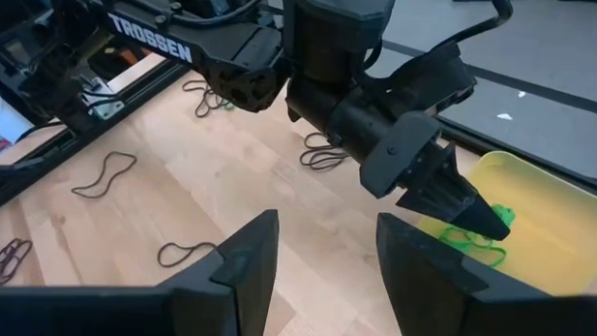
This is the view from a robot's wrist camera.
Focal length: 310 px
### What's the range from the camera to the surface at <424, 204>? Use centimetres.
22.7

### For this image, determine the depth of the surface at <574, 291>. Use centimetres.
29.3

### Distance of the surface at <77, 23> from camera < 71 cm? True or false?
true

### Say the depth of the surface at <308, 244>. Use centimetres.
39.1

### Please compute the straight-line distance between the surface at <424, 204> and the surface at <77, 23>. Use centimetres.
37.4

